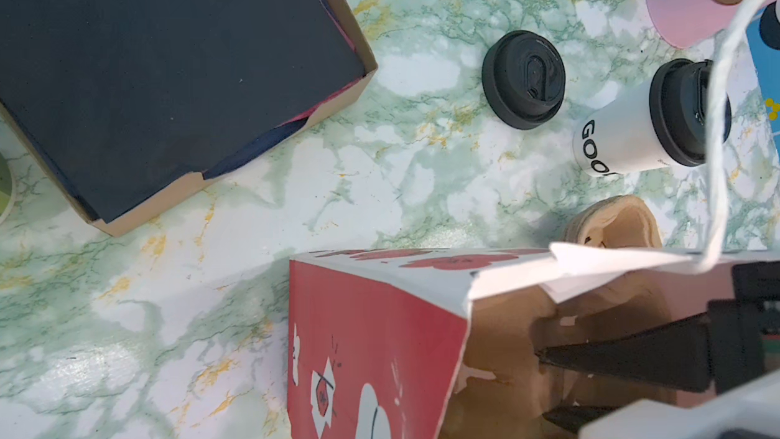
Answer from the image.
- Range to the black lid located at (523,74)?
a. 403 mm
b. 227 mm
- a.
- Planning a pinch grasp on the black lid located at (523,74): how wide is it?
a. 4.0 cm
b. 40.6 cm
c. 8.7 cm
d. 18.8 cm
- c.
